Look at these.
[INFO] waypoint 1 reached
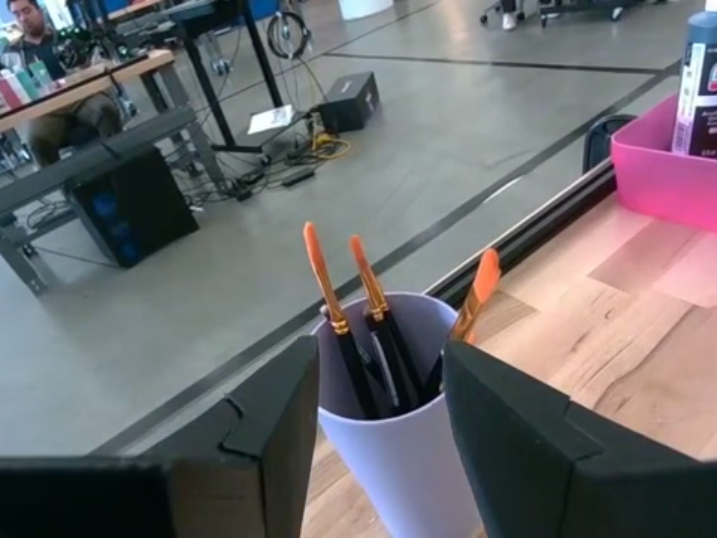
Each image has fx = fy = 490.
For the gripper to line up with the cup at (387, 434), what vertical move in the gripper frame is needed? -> 6.8 centimetres down
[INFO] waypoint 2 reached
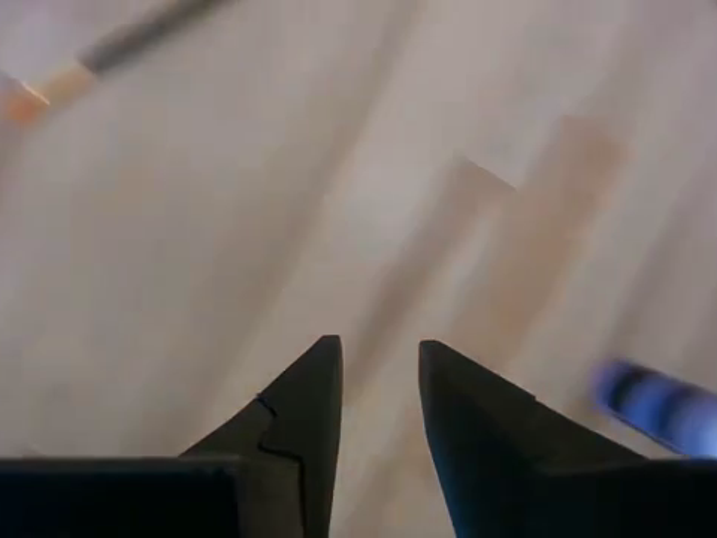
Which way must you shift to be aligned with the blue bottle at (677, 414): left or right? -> right
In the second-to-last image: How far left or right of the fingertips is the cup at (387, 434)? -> 0.9 centimetres right
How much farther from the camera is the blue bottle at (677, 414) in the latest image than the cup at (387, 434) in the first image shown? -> 3.3 centimetres
